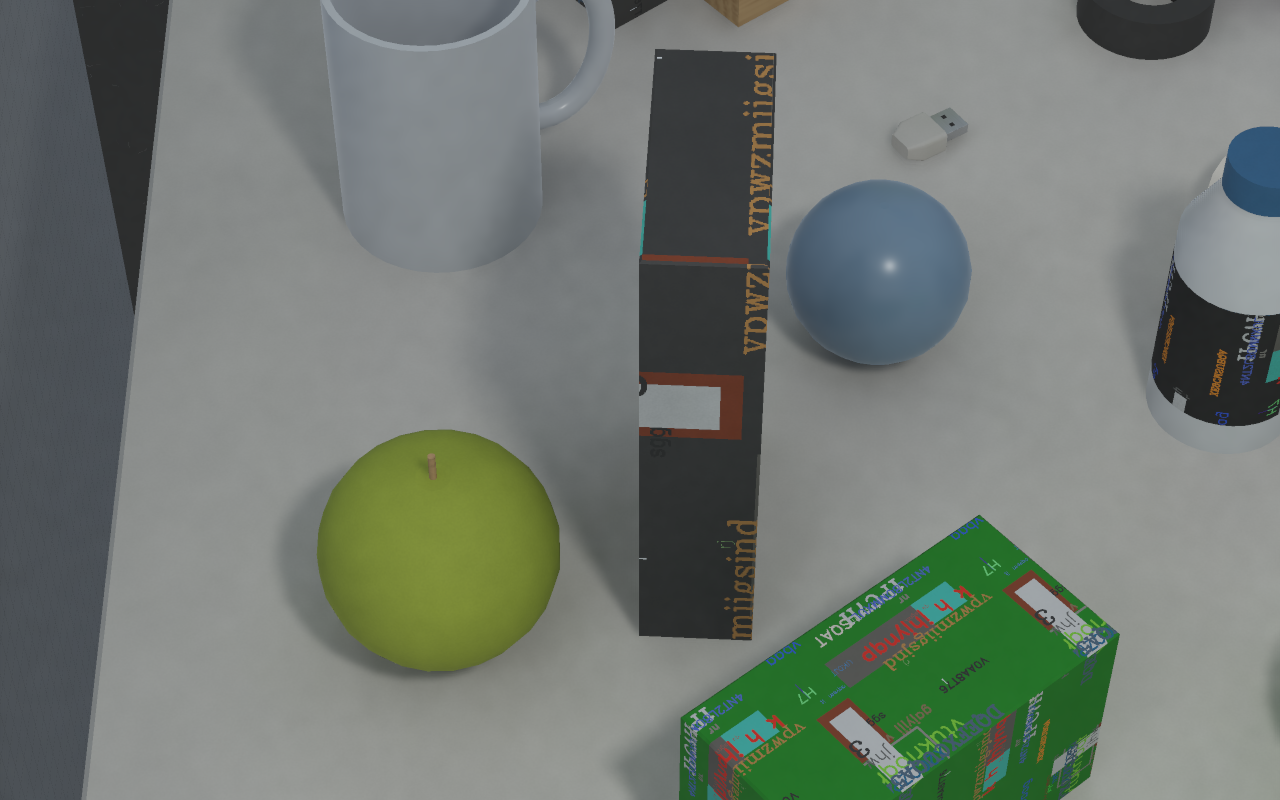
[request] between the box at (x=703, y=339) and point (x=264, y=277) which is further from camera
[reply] point (x=264, y=277)
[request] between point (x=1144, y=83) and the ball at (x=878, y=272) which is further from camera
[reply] point (x=1144, y=83)
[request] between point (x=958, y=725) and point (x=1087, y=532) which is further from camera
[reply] point (x=1087, y=532)
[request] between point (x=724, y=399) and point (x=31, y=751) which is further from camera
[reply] point (x=31, y=751)
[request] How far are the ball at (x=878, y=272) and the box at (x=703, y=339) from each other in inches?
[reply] 6.3 in
